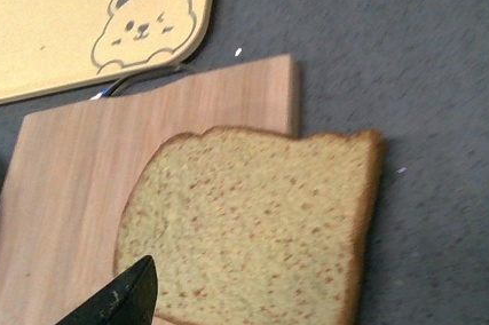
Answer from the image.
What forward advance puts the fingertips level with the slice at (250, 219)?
11.2 cm.

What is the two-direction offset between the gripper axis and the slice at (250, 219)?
3.3 cm left and 7.0 cm down.

